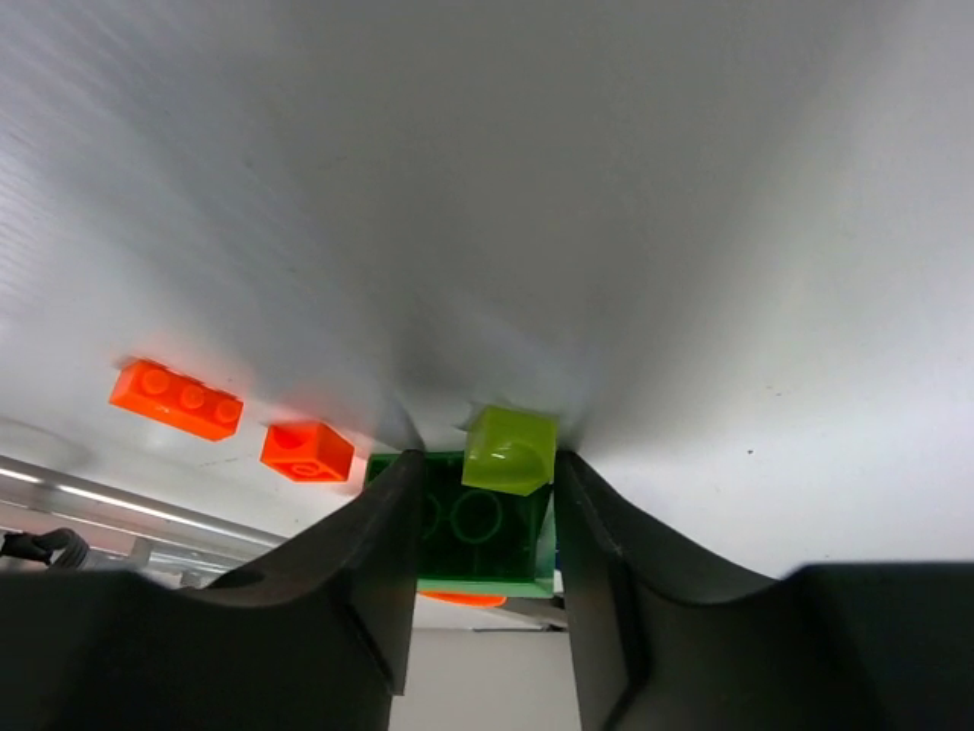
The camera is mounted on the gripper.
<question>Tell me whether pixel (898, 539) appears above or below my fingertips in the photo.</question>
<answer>below</answer>
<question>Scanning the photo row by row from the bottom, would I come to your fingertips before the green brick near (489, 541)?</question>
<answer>no</answer>
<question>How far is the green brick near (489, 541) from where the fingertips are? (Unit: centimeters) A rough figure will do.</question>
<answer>2</answer>
